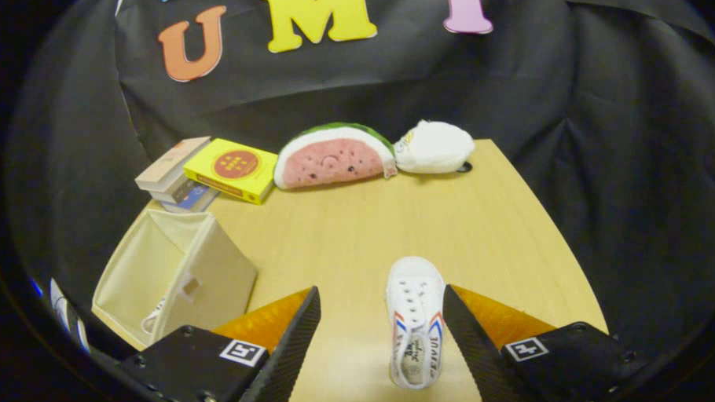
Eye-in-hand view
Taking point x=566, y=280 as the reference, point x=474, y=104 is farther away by 44 cm.
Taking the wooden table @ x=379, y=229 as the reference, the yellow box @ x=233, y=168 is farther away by 15 cm.
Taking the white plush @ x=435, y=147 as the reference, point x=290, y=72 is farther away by 17 cm.
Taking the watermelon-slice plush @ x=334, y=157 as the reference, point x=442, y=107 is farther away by 18 cm.
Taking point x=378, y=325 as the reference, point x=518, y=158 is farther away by 52 cm.
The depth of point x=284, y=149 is 57 cm.
